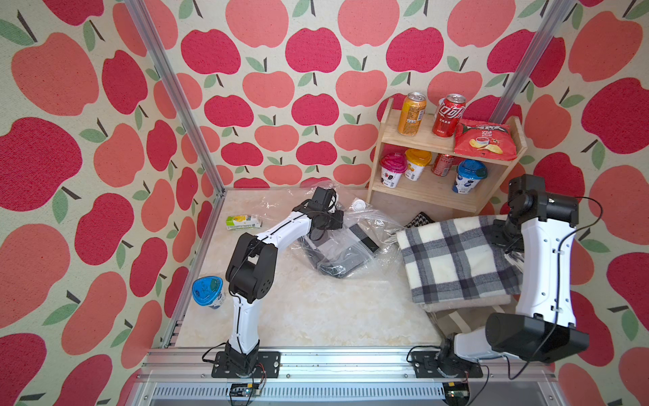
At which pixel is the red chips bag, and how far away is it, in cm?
(501, 142), 70.1 cm
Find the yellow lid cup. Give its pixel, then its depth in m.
(416, 159), 0.895 m
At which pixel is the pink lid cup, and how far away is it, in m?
(392, 164), 0.868 m
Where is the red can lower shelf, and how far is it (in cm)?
(441, 164), 93.0 cm
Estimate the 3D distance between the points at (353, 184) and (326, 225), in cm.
48.6
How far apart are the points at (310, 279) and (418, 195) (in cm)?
51.3
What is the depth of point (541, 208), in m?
0.451
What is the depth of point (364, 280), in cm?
93.8
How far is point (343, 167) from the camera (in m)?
1.175
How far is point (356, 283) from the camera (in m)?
0.928
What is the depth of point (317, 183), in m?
1.230
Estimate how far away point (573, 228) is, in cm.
43.6
